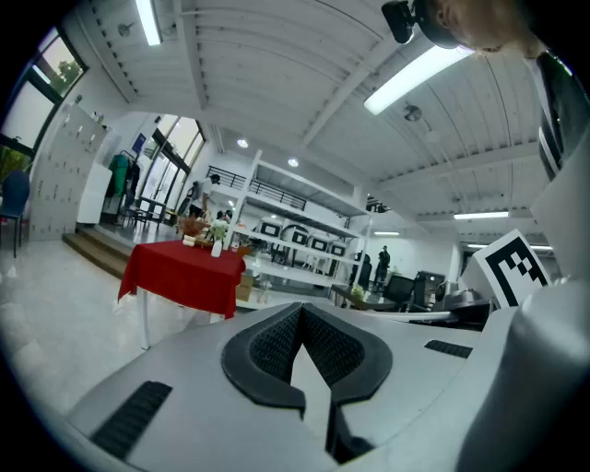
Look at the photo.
<question>Say the depth of the spot at (230, 144).
(A) 5.69 meters
(B) 9.76 meters</question>
<answer>(A)</answer>
<question>What's the camera depth reading for the spot at (421, 230)?
(A) 7.63 meters
(B) 4.13 meters</question>
<answer>(B)</answer>
<question>Quick check: how far is the spot at (230, 144) from the spot at (169, 260)?
(A) 7.37 meters
(B) 13.12 meters
(C) 23.35 meters
(D) 4.14 meters</question>
<answer>(A)</answer>
